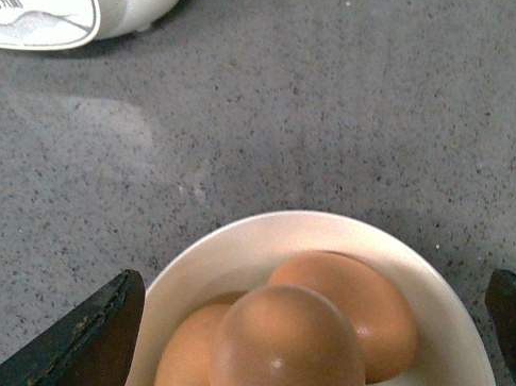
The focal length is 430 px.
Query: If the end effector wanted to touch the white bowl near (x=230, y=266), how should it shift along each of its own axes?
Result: 2.4 cm to the left; 3.5 cm down; 4.7 cm forward.
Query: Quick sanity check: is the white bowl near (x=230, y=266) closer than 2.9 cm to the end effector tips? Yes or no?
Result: No.
